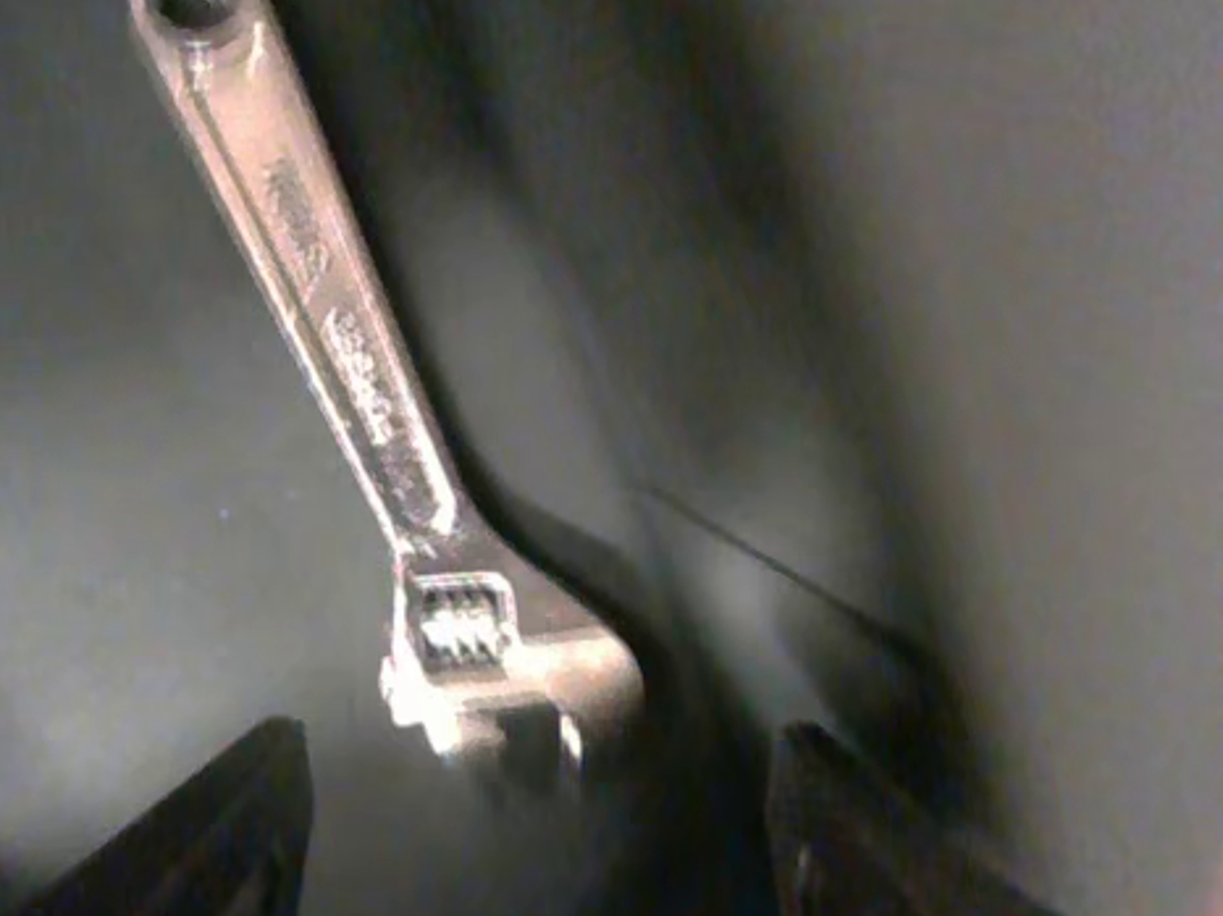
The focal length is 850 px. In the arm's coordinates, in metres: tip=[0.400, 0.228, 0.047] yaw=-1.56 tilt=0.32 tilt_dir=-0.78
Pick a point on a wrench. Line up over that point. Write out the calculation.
Wrench: pixel (502, 649)
Spot straight below the gripper: (468, 598)
Gap right in the picture ≈ 0.005 m
Gap up in the picture ≈ -0.009 m
Picture right, in the arm's axes = (cos(yaw), sin(yaw)) = (cos(-1.56), sin(-1.56)) = (0.011, -1.000)
Picture up, in the arm's axes = (-sin(yaw), cos(yaw)) = (1.000, 0.011)
Move = gap right × picture right + gap up × picture up = 0.005 × (0.011, -1.000) + (-0.009) × (1.000, 0.011) = (-0.009, -0.005) m
Target = tip + move = (0.400, 0.228) + (-0.009, -0.005) = (0.391, 0.223) m
Distance to move = √((-0.009)² + (-0.005)²) = 0.010 m
Already lined up (within 0.02 m)? 0.010 < 0.02, so yes
